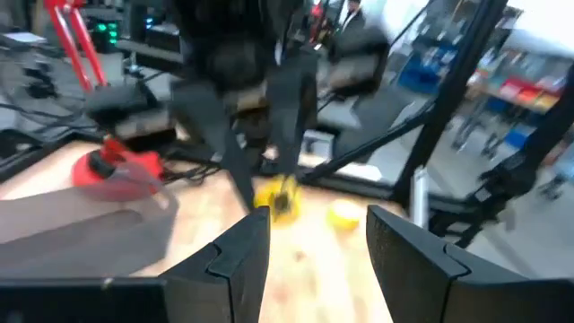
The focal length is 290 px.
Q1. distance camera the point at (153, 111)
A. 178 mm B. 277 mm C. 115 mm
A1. A

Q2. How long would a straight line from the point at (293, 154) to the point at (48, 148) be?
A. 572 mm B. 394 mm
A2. A

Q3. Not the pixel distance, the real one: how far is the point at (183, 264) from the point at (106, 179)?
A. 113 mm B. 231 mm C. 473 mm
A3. C

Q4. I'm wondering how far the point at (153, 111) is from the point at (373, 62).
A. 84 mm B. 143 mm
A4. B

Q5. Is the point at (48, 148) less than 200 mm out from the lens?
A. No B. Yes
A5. A

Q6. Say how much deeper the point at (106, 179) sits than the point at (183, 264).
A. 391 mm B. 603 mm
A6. A

